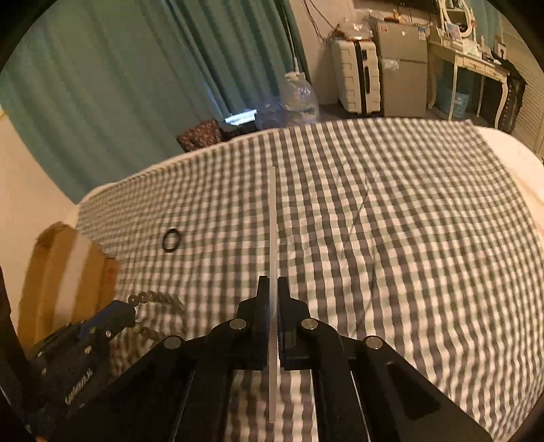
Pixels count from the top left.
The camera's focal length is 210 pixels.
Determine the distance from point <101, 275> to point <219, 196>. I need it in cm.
25cm.
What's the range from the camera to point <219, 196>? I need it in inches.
13in.
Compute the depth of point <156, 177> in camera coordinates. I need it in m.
0.41m.
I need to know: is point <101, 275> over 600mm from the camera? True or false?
False.
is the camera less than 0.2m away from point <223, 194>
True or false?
False.
